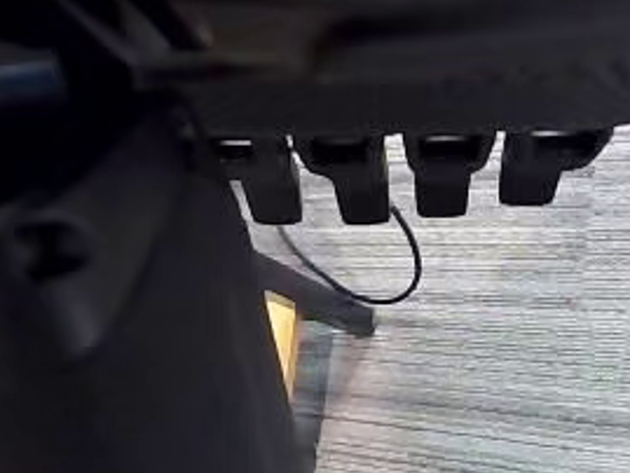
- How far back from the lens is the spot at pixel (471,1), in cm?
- 4.9 centimeters
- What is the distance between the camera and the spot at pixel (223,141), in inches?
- 2.9 inches
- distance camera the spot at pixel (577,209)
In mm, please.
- 590 millimeters
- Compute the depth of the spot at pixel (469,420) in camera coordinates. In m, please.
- 0.579 meters
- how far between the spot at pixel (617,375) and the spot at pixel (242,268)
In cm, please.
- 54.4 centimeters
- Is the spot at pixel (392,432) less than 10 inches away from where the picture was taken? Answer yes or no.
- no
